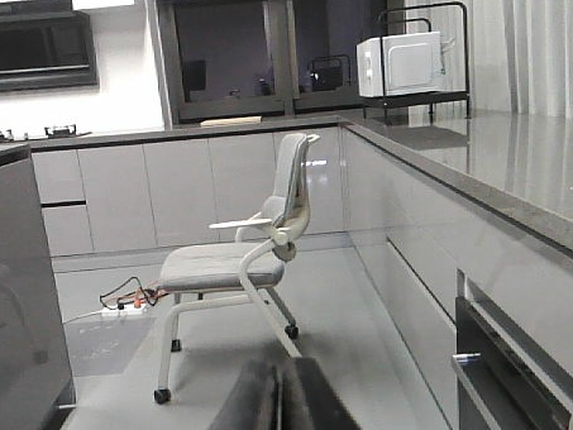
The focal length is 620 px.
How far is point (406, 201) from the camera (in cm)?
192.9
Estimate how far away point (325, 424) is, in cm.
9.2
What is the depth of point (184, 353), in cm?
258.5
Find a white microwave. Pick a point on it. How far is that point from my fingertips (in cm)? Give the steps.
Where the fingertips would meet: at (278, 404), depth: about 12.0 cm
White microwave: at (414, 66), depth: about 267.5 cm
Ahead = object depth - fingertip depth = 267.5 - 12.0 = 255.5 cm
Right of the fingertips: about 58.2 cm
Down from the fingertips: about -80.5 cm
Straight-line distance = sqrt(ahead^2 + right^2 + down^2) = sqrt(255.5^2 + 58.2^2 + (-80.5)^2) = 274.1 cm
